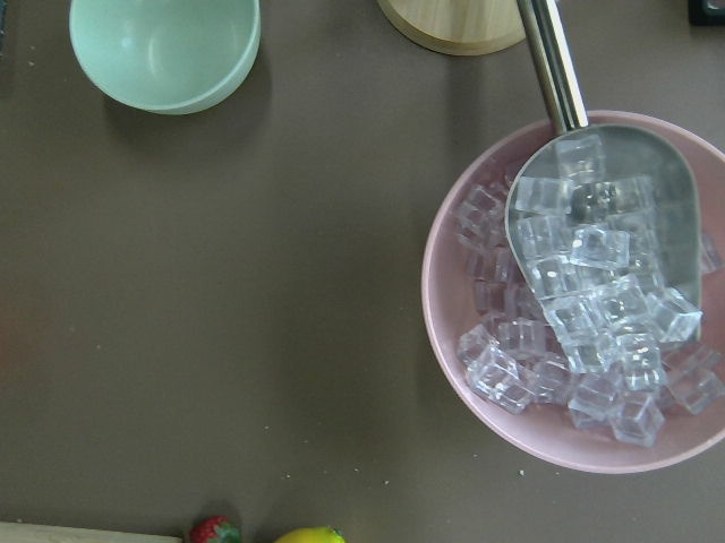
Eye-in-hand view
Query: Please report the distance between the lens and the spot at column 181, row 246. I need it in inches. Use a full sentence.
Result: In camera coordinates, the spot at column 181, row 246 has a depth of 16.1 in.
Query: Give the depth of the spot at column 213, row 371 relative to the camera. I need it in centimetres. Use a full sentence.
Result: In camera coordinates, the spot at column 213, row 371 has a depth of 40.4 cm.
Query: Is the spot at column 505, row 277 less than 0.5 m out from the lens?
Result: yes
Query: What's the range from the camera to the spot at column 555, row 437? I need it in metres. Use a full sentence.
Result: The spot at column 555, row 437 appears at a camera distance of 0.319 m.
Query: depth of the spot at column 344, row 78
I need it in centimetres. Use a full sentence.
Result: The distance from the camera to the spot at column 344, row 78 is 40.7 cm.
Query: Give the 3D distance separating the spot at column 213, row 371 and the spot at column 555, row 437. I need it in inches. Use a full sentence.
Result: distance from the spot at column 213, row 371 to the spot at column 555, row 437 is roughly 9.8 in
